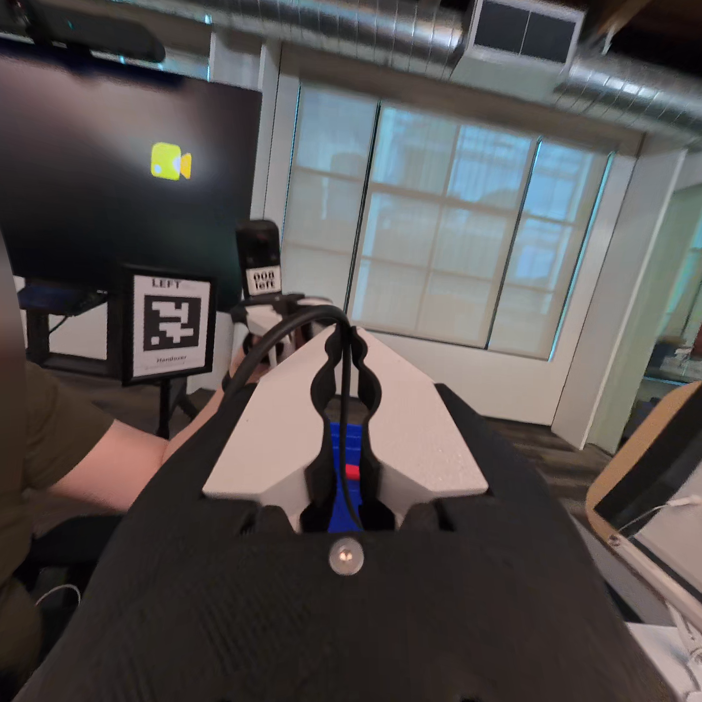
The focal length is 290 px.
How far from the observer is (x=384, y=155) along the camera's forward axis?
274.2 cm

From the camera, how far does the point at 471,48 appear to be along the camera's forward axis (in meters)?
1.791

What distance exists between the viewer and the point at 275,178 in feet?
8.756

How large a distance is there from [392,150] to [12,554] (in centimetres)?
327.9

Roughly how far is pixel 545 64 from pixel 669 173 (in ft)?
5.307

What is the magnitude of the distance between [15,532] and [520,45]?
290.4cm

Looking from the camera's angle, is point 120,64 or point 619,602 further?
point 120,64

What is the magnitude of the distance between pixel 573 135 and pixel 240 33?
293.9 centimetres

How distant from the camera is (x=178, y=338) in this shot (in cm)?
84.2

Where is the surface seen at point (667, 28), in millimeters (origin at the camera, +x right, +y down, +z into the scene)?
(2385, -2426, 2217)

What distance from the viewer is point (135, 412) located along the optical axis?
2115 millimetres

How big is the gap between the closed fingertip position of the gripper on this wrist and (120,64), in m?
1.840

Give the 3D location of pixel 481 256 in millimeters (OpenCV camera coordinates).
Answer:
(1310, -953, 2960)

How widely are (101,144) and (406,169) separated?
7.694 feet

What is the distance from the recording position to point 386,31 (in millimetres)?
1874

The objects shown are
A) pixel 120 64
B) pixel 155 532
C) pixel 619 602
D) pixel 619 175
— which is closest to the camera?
pixel 155 532

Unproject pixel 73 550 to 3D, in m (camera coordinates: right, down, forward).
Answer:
(-0.448, 0.323, 0.476)

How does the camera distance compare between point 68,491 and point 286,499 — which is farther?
point 68,491

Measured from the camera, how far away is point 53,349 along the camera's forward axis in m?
2.690

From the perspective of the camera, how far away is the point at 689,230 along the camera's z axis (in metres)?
2.570

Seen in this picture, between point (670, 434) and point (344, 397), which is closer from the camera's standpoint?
point (344, 397)

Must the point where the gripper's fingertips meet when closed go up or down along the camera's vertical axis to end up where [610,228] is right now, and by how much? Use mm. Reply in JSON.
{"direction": "up", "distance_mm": 1187}

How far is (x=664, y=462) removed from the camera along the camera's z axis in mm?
353

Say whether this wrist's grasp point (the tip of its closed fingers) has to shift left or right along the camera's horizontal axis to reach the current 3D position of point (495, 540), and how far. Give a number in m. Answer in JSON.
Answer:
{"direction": "right", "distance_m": 0.029}

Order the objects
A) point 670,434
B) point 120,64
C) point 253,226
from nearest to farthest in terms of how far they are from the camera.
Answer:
point 253,226 → point 670,434 → point 120,64

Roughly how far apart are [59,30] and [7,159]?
55.6 cm

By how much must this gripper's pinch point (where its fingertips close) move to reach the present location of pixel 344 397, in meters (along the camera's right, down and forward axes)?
(-0.002, 0.039, 0.014)
